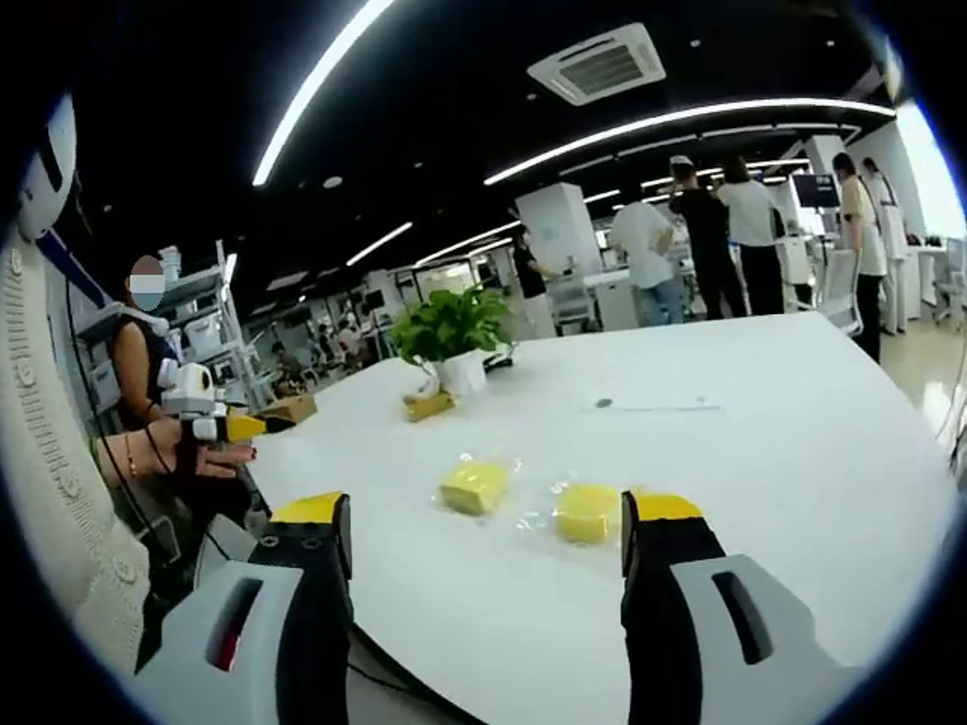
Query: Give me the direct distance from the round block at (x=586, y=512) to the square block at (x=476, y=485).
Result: 17 cm
